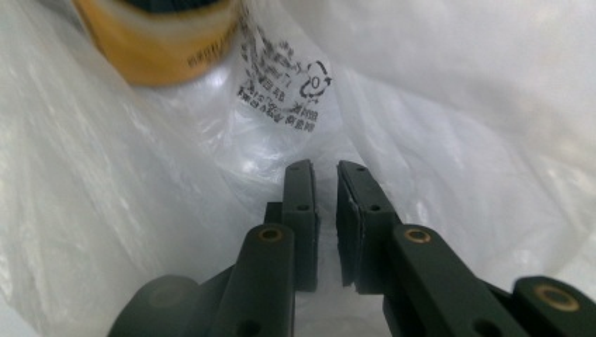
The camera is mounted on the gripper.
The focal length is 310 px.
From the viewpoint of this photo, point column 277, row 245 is 6.5 centimeters away.
